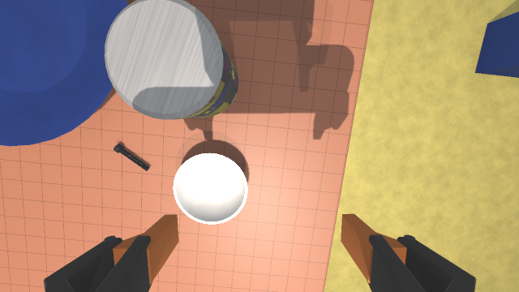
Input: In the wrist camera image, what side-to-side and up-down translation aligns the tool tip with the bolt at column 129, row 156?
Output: 14.9 centimetres left, then 2.5 centimetres up
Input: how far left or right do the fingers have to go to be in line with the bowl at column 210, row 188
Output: 5.8 centimetres left
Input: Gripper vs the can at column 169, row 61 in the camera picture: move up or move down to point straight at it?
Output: Up
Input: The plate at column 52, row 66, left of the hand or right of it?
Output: Left
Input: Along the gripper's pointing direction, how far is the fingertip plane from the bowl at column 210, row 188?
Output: 11.6 centimetres
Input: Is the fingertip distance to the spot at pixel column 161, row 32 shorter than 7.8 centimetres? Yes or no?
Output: No
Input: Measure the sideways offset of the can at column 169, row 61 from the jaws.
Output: 5.5 centimetres left
